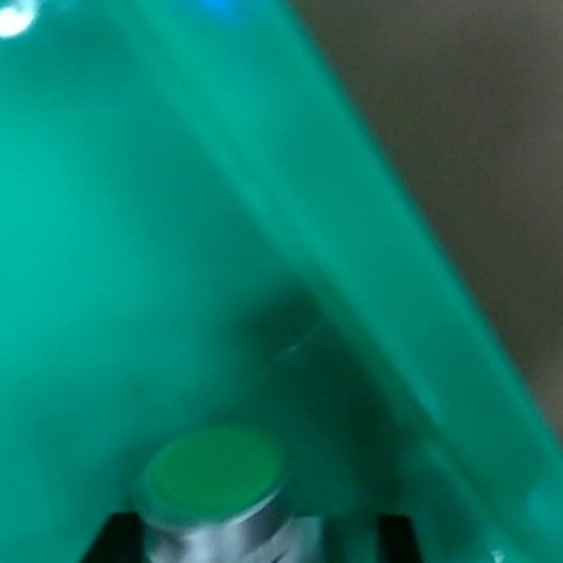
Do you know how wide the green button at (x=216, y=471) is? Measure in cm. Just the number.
2.4
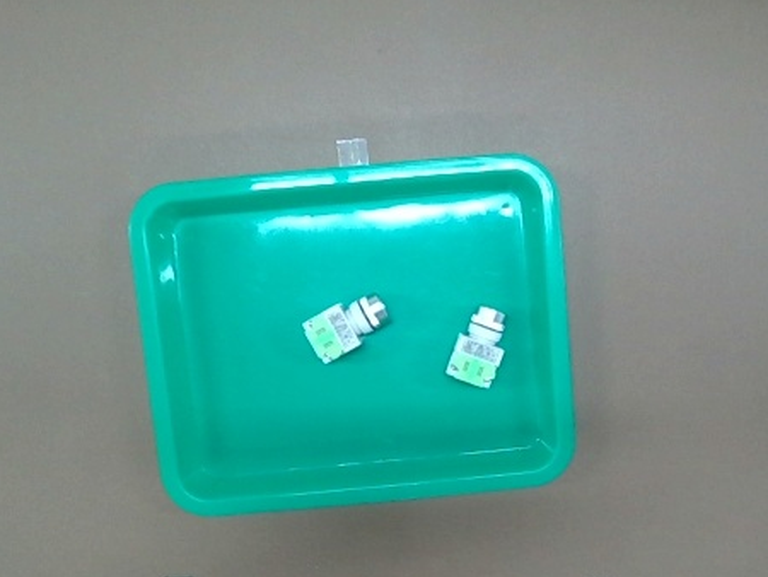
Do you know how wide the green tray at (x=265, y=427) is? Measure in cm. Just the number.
33.1
